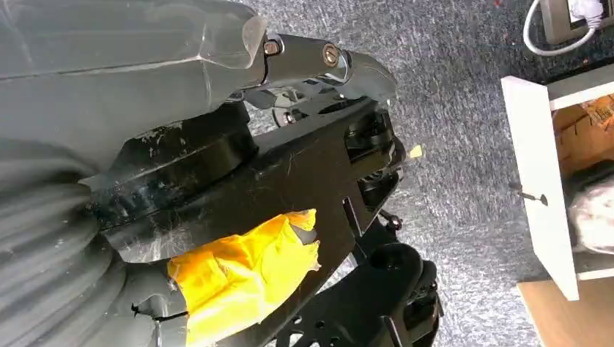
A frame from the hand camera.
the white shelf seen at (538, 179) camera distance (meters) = 0.386
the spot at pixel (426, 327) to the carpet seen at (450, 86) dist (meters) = 0.322
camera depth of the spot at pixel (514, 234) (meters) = 0.472
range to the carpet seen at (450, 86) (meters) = 0.429
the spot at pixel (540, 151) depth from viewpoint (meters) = 0.366
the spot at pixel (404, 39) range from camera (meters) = 0.424
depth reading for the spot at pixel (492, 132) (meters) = 0.435
